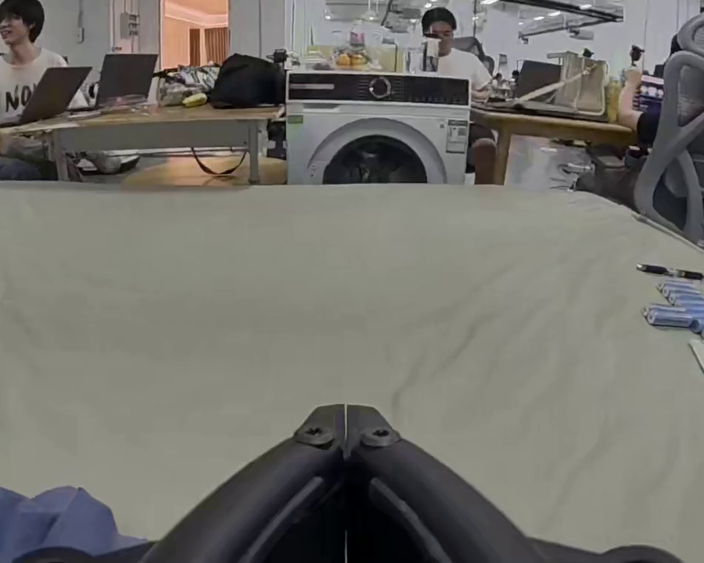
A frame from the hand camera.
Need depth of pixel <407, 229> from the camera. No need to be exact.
72 cm.

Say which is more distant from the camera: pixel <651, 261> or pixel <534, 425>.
Pixel <651, 261>.

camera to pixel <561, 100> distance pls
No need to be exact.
122 cm.

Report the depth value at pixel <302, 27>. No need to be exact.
603 cm.

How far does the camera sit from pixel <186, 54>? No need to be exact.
536 cm.

